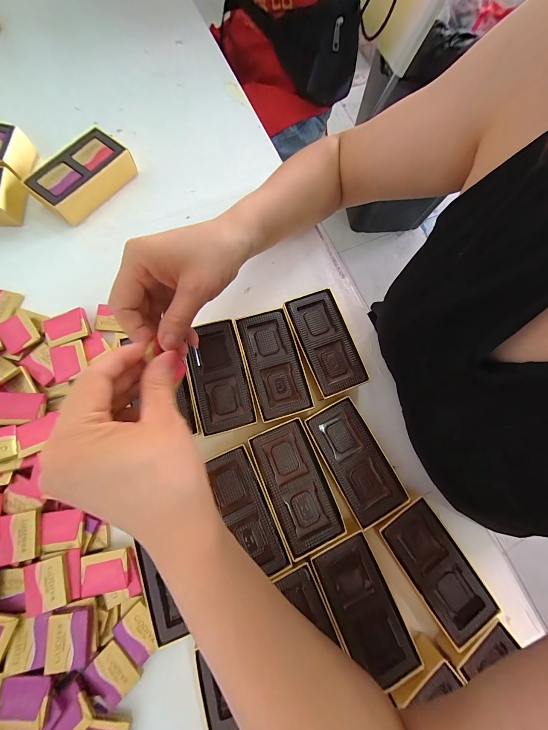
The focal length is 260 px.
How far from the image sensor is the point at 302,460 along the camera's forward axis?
0.255 meters

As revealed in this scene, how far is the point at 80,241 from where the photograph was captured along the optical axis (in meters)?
0.314

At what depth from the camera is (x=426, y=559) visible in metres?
0.239

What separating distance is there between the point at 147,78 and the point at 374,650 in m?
0.750

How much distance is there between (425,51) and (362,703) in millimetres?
1059

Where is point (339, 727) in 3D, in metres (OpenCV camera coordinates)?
(0.033, 0.182, 0.128)

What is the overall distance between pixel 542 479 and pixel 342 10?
2.680 feet

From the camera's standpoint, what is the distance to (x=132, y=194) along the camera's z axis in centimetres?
33.3

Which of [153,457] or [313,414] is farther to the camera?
[313,414]

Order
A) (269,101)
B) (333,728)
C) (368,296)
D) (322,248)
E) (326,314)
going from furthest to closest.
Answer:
(368,296)
(269,101)
(322,248)
(326,314)
(333,728)

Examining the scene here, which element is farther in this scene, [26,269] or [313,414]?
[26,269]

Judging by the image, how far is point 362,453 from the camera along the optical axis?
258 mm

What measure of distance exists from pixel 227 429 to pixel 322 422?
0.095 metres

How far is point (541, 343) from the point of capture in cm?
14.8

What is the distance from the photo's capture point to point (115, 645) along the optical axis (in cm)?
22.2

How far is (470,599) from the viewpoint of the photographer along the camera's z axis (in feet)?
0.775

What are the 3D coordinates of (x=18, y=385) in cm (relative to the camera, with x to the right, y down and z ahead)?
(-25.9, 2.1, 25.8)

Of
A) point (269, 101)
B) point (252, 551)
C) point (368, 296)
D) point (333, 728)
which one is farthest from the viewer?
point (368, 296)

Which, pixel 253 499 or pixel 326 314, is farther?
pixel 326 314

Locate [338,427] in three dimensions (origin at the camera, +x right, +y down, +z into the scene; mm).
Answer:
(66, 64, 262)

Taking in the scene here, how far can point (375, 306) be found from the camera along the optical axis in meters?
0.545

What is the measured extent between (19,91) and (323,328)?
22.87 inches

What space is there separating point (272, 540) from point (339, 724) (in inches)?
4.46
